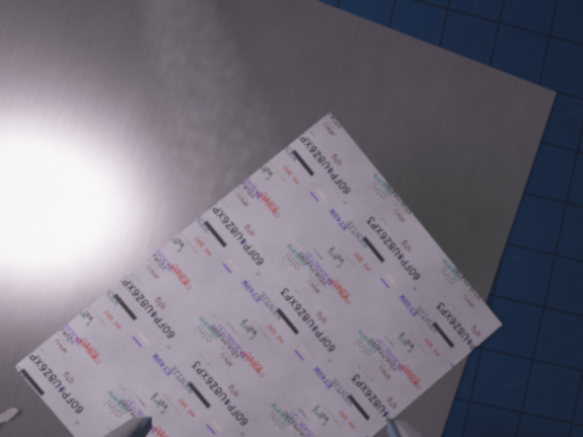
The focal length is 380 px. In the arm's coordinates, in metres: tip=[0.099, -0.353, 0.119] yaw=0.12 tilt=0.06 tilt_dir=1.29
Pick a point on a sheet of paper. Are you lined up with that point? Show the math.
Sheet of paper: pixel (268, 329)
Going straight down, the gripper lands at: (277, 339)
Error right in the image ~ -0.007 m
Error up in the image ~ 0.008 m
Image right, in the arm's axes = (cos(yaw), sin(yaw)) = (cos(0.12), sin(0.12)) = (0.993, 0.120)
Image up, in the arm's axes = (-sin(yaw), cos(yaw)) = (-0.120, 0.993)
Move = error right * image right + error up * image up = -0.007 * (0.993, 0.120) + 0.008 * (-0.120, 0.993) = (-0.008, 0.007) m
Goal = tip + move = (0.099, -0.353) + (-0.008, 0.007) = (0.091, -0.346) m
Length of the move = sqrt((-0.008)**2 + 0.007**2) = 0.011 m
Lined up (within 0.02 m)? 0.011 < 0.02, so yes
